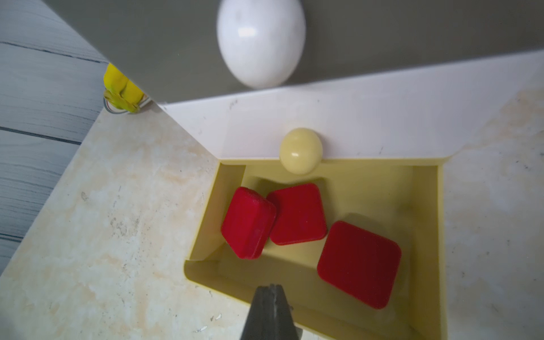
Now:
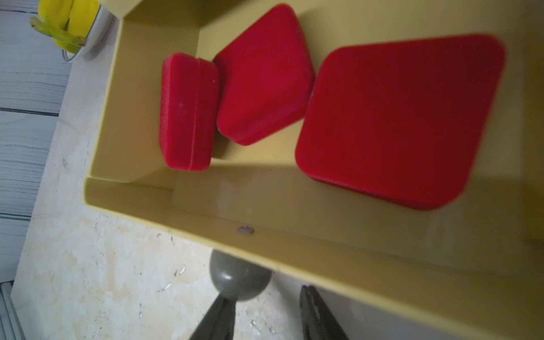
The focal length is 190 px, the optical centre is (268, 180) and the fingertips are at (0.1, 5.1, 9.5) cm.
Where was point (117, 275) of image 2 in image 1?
[148, 314]
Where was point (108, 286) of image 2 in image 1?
[137, 324]
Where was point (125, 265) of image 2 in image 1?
[159, 307]
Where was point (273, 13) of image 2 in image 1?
[308, 186]
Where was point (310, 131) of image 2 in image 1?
[326, 260]
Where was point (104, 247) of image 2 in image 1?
[134, 287]
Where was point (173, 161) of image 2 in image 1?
[244, 255]
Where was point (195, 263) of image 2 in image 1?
[230, 313]
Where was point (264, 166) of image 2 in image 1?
[291, 262]
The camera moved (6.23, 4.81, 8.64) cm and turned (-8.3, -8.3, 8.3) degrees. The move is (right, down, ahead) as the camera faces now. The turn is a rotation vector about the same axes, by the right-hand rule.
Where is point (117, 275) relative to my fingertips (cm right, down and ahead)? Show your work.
Same point in image 1: (148, 314)
Lens distortion: small
Corrected for the turn = (148, 314) rotated by (8.3, 8.3, -8.3) degrees = (207, 281)
Disparity in x = 207 - 117 = 90 px
Pixels from centre = 207 - 268 = -61 px
Depth = (focal length × move right - pixels from centre × move ahead) / disparity = (190 × 6.23 - (-61) × 8.64) / 90 = (1183.7 - (-527.04)) / 90 = 1710.74 / 90 = 19.0 cm
Right of the camera ≈ -15.2 cm
Down from the camera ≈ 8.8 cm
Offset = (right, down, depth) - fingertips = (-15.2, 8.8, 19.0) - (0.1, 5.1, 9.5) = (-15.3, 3.7, 9.5) cm
Would the fingertips close on that exact spot? no
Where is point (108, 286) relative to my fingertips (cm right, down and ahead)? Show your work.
Same point in image 1: (137, 324)
Lens distortion: small
Corrected for the turn = (137, 324) rotated by (8.3, 8.3, -8.3) degrees = (200, 289)
Disparity in x = 200 - 108 = 92 px
Pixels from centre = 200 - 268 = -68 px
Depth = (focal length × move right - pixels from centre × move ahead) / disparity = (190 × 6.23 - (-68) × 8.64) / 92 = (1183.7 - (-587.52)) / 92 = 1771.22 / 92 = 19.3 cm
Right of the camera ≈ -16.3 cm
Down from the camera ≈ 10.1 cm
Offset = (right, down, depth) - fingertips = (-16.3, 10.1, 19.3) - (0.1, 5.1, 9.5) = (-16.4, 5.0, 9.8) cm
Would the fingertips close on that exact spot? no
